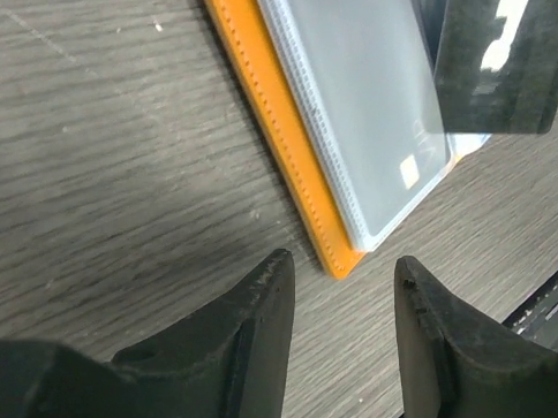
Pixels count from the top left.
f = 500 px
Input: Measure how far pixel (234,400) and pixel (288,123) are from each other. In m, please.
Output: ~0.089 m
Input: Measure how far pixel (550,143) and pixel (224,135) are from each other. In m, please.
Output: ~0.201 m
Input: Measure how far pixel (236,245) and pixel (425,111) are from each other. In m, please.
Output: ~0.082 m
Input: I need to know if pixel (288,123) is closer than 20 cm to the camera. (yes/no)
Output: Yes
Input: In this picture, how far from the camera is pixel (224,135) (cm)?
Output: ~14.1 cm
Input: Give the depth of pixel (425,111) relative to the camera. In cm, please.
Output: ~17.2 cm
